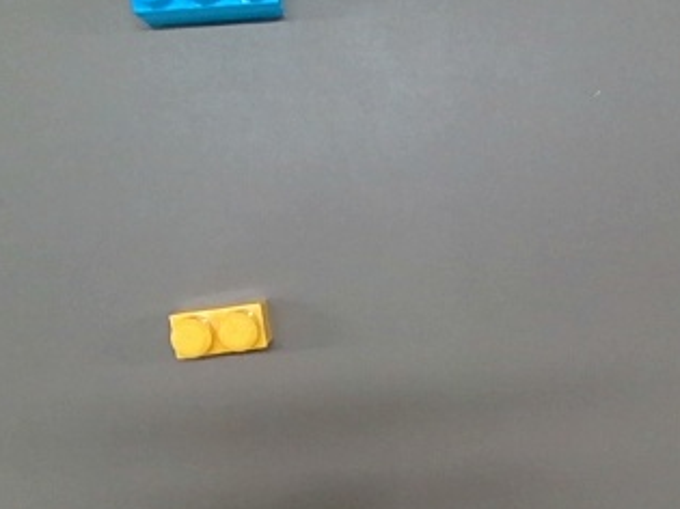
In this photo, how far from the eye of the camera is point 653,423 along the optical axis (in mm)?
611

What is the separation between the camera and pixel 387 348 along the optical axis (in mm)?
611

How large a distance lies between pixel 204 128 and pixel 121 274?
0.392 ft

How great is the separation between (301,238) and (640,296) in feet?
0.830

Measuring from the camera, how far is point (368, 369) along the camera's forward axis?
24.09 inches

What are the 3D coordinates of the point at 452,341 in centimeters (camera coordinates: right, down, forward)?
(8.3, 6.5, 61.0)

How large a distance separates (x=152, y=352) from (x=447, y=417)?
22.2cm

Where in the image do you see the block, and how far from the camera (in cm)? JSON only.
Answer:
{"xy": [223, 331], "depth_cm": 56.5}

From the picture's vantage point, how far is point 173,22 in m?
0.585

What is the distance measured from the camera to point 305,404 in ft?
2.014

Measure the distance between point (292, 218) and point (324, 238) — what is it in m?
0.027

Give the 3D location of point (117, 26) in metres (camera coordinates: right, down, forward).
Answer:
(-0.151, -0.154, 0.600)

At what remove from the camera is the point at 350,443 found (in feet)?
2.019

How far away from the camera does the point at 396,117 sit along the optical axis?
0.602 metres

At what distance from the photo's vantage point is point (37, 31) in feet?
1.972
